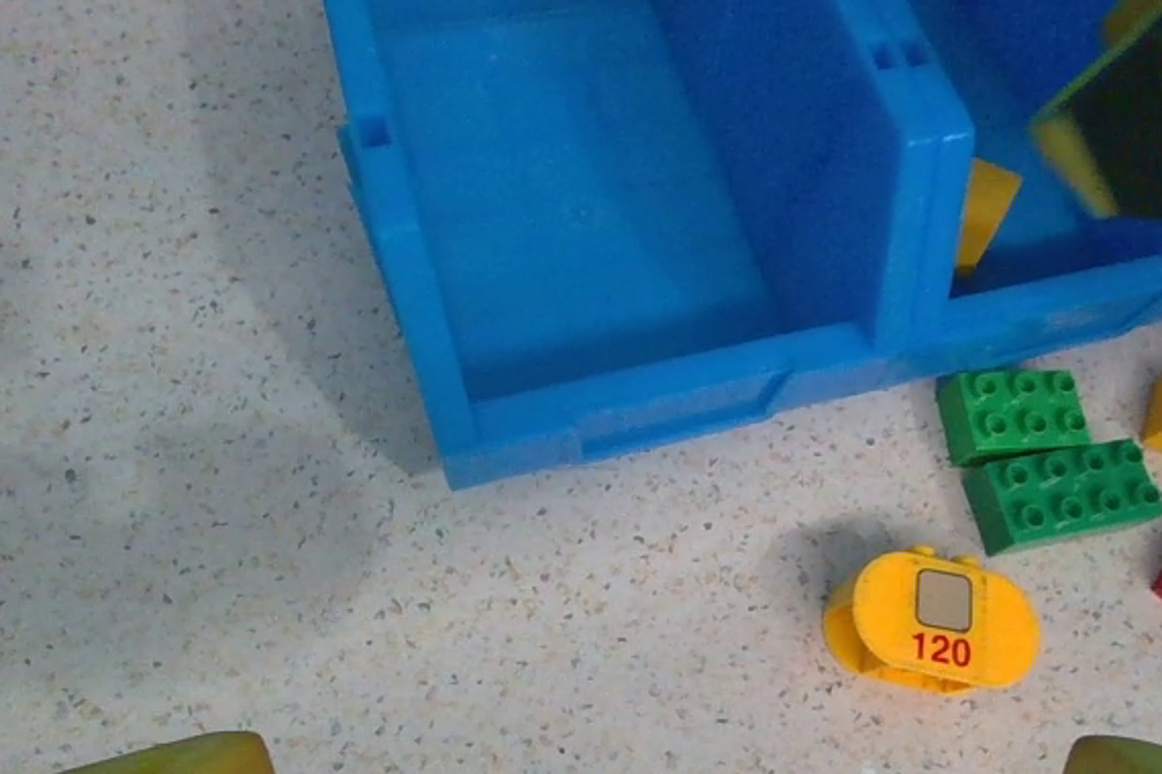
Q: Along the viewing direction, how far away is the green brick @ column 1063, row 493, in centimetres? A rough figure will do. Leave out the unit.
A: 29
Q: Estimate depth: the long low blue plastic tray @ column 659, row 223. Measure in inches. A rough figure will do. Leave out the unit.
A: 13
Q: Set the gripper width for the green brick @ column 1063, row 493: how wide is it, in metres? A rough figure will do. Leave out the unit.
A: 0.03
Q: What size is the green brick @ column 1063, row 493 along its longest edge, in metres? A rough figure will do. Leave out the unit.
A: 0.07
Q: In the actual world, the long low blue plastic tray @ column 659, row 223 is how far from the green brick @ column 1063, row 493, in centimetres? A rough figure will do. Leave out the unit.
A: 19
